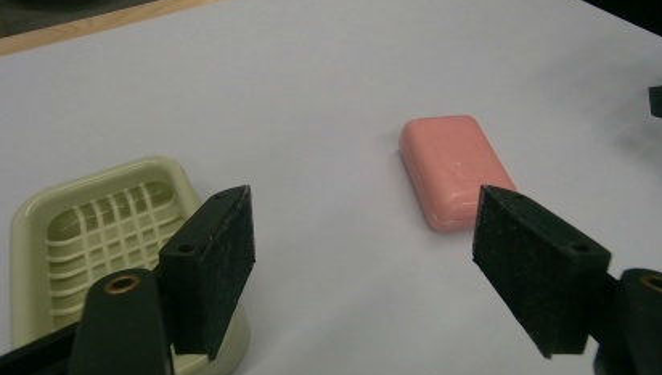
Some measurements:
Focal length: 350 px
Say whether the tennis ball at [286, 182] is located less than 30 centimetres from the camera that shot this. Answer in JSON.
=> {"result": null}
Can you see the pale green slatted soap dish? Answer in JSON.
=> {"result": true}
